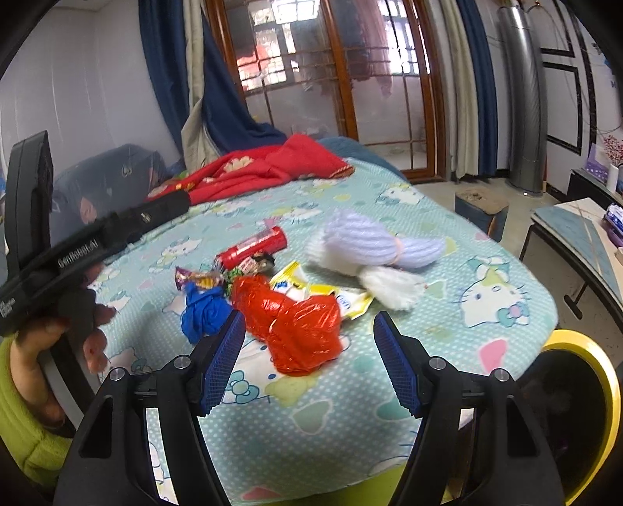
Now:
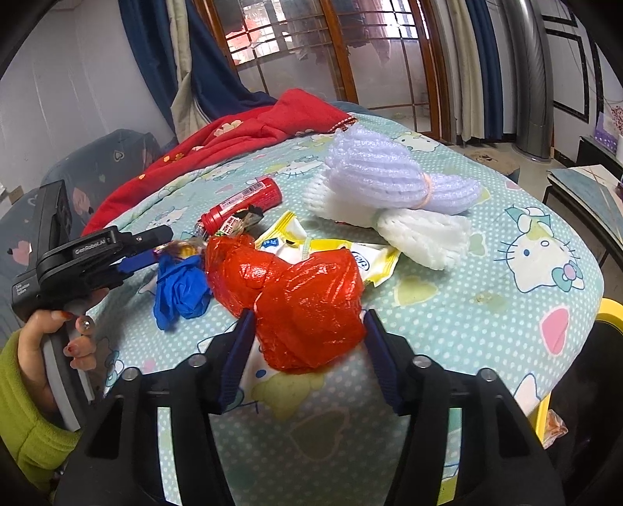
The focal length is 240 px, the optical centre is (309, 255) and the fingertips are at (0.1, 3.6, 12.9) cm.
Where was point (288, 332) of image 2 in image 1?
[292, 346]
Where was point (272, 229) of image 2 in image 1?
[282, 273]
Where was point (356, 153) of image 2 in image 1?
[346, 230]
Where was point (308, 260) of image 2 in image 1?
[308, 300]
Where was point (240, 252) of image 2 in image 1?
[261, 290]
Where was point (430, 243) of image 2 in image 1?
[392, 292]
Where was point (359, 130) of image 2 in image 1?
[350, 214]
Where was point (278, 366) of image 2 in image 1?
[284, 370]
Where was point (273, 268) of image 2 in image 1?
[284, 303]
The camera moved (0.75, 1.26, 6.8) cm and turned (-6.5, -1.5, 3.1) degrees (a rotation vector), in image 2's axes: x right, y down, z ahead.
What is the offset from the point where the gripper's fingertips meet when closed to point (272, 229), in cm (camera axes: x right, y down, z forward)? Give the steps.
Same point in image 1: (282, 273)
Lens distortion: small
Corrected for the turn = (282, 273) rotated by (6.5, 1.5, -3.1) degrees = (289, 247)
Parallax in y = 247 − 229 = 18 px
Pixels from centre = 247 − 255 = -8 px
Depth = (focal length × move down − pixels from centre × move ahead) ÷ parallax = (240 × 1.26 − (-8) × 6.8) ÷ 18 = (302.4 − (-54.4)) ÷ 18 = 356.8 ÷ 18 = 19.8 cm
Right of the camera = (x − centre x) × depth ÷ focal length = (272 − 309) × 19.8 ÷ 240 = -3.1 cm
Down from the camera = (y − centre y) × depth ÷ focal length = (229 − 255) × 19.8 ÷ 240 = -2.1 cm
Offset = (right, down, depth) − fingertips = (-3.1, -2.1, 19.8) − (0.1, 3.6, 12.9) = (-3.2, -5.7, 6.9) cm
If I closed now, would that point be between the fingertips? no
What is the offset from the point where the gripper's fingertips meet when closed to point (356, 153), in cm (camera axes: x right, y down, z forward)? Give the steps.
Same point in image 1: (346, 230)
Lens distortion: too large to triangulate
Depth ≈ 12.7 cm
Right of the camera ≈ 2.7 cm
Down from the camera ≈ -5.8 cm
Offset = (right, down, depth) − fingertips = (2.7, -5.8, 12.7) − (0.1, 3.6, 12.9) = (2.6, -9.4, -0.2) cm
If I closed now, would that point be between the fingertips? no
